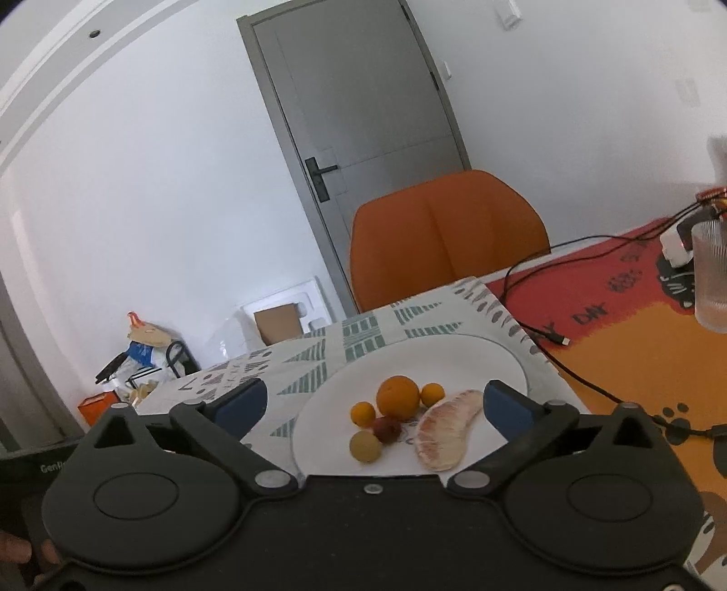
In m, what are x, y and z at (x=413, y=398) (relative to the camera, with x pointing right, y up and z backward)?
(0.035, -0.085, -0.289)

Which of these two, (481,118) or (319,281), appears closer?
(481,118)

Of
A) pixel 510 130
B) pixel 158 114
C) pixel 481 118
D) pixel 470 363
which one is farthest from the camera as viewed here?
pixel 158 114

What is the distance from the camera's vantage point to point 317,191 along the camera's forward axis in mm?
1629

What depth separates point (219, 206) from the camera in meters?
1.611

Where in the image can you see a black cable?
(554, 337)

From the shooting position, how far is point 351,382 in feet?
1.136

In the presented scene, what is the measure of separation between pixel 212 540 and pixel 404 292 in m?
0.734

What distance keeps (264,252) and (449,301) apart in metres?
1.416

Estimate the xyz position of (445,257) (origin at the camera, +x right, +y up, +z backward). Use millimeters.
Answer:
(173, 106, -806)

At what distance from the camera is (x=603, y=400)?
232mm

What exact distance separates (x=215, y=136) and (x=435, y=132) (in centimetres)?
115.0

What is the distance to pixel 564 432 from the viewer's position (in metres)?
0.070

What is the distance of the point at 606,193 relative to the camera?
2.382ft

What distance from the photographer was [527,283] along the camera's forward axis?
0.480 metres

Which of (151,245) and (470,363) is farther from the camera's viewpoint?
(151,245)

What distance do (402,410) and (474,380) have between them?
0.236 ft

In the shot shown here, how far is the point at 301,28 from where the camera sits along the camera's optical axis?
131.8cm

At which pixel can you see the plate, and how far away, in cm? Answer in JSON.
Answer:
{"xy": [477, 359], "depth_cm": 30.7}
